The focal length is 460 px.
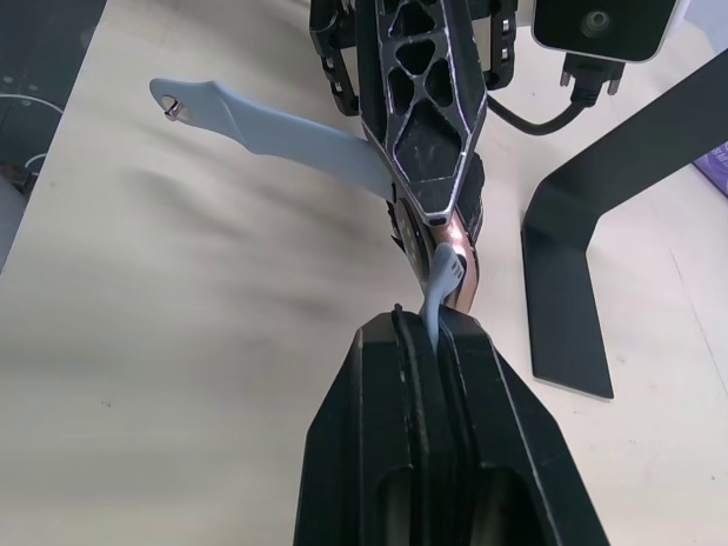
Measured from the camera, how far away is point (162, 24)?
20.1cm

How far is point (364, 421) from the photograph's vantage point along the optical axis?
62 millimetres

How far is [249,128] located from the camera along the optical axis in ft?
0.406

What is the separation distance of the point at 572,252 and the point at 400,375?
0.239m

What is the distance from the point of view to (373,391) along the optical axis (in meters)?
0.066

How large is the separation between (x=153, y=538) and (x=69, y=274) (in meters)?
0.080

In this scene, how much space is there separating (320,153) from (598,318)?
212mm

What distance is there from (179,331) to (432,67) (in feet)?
0.358

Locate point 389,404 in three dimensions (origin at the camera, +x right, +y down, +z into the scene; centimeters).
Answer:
(0.4, 1.8, 6.4)

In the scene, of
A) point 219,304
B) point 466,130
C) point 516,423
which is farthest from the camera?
point 219,304

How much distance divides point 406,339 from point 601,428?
0.655 feet

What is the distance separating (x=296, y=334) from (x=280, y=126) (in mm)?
78

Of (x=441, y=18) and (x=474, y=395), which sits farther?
(x=441, y=18)

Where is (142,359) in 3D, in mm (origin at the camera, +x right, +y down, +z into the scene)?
(-67, 26, 140)

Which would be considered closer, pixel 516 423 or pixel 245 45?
pixel 516 423

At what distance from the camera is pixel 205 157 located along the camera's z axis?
0.597 feet

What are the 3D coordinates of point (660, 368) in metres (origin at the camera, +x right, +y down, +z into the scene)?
(0.177, 0.057, 0.275)

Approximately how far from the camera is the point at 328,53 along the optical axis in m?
0.140

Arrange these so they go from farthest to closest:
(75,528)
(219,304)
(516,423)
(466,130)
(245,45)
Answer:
(245,45), (219,304), (75,528), (466,130), (516,423)

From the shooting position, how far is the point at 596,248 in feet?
0.987

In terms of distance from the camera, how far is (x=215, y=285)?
6.33 inches

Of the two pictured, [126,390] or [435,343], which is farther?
[126,390]

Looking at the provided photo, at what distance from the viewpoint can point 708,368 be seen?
30.2 centimetres
